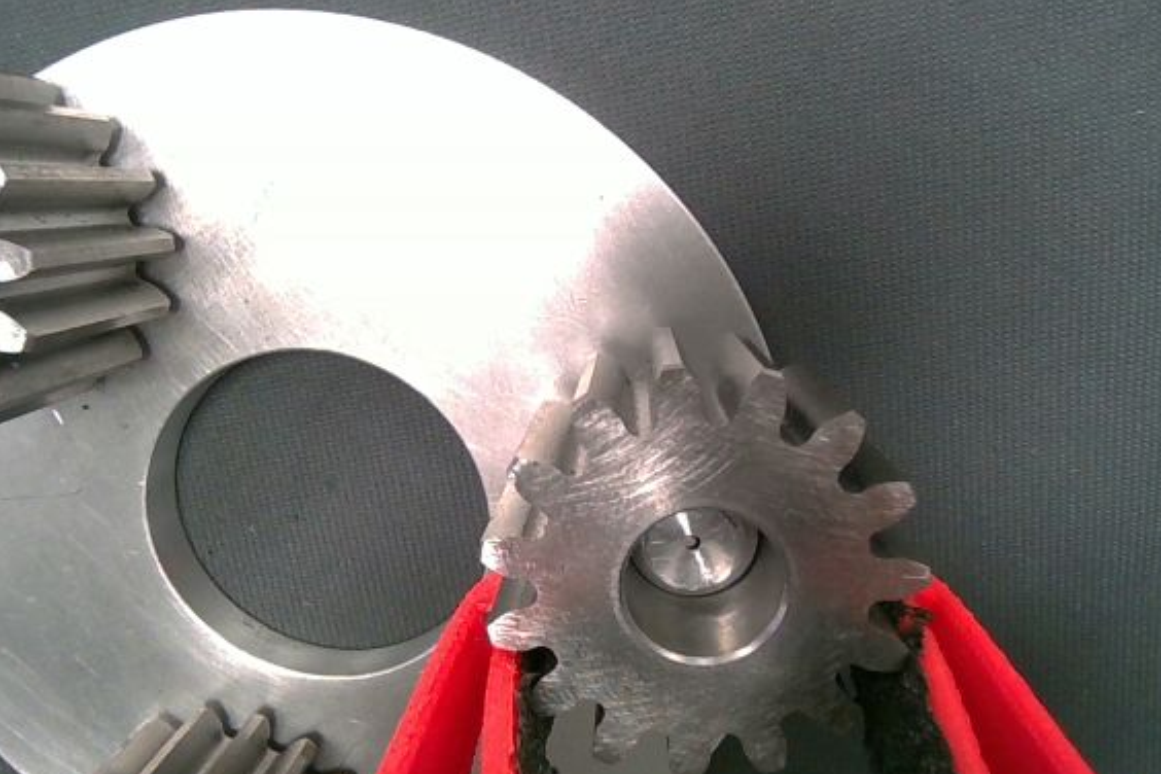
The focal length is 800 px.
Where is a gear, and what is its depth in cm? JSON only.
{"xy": [686, 536], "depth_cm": 8.4}
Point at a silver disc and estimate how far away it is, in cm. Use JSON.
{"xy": [383, 200], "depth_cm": 10.2}
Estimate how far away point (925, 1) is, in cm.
10.2
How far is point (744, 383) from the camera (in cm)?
7.2
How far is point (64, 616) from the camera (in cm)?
11.7
